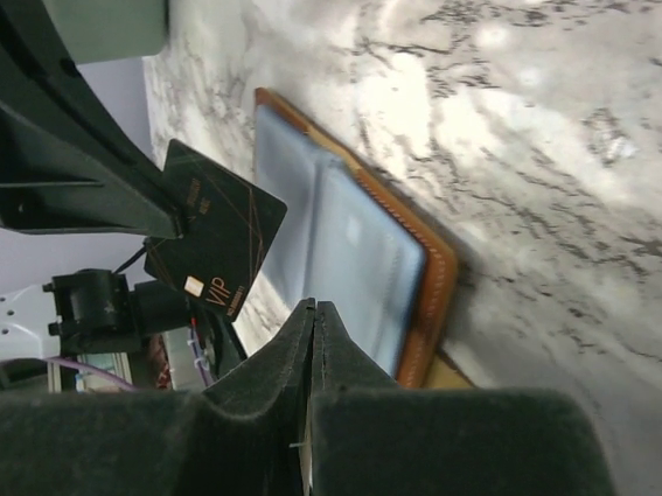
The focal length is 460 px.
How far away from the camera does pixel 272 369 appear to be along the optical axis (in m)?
0.09

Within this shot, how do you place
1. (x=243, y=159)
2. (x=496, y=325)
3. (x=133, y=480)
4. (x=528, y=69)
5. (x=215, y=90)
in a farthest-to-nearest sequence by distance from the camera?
(x=215, y=90)
(x=243, y=159)
(x=496, y=325)
(x=528, y=69)
(x=133, y=480)

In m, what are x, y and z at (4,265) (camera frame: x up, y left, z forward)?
(-0.028, 0.517, 0.720)

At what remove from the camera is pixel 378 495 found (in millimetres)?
29

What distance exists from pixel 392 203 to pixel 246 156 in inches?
6.51

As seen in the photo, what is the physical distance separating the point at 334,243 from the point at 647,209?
111 mm

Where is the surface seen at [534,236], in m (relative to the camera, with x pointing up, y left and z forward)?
(0.003, -0.049, 0.110)

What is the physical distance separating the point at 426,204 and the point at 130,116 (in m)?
0.65

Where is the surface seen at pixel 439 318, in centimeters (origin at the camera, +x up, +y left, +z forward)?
(-2.1, -3.3, 13.8)

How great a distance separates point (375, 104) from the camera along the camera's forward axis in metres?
0.16

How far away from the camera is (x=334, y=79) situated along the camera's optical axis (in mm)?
179

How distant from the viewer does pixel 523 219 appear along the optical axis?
0.368 feet

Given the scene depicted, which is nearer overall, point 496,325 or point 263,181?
point 496,325

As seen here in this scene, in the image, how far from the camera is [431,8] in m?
0.13

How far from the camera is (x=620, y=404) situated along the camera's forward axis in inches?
3.87

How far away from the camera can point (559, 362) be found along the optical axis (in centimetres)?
11.0

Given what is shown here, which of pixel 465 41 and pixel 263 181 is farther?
pixel 263 181

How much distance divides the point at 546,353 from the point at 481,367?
26mm

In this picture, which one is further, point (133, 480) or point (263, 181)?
point (263, 181)

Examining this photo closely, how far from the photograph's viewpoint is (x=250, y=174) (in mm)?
292

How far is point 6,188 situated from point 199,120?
0.21 m

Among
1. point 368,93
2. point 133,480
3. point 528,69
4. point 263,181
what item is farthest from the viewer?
point 263,181

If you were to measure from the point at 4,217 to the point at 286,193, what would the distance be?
12.4 cm
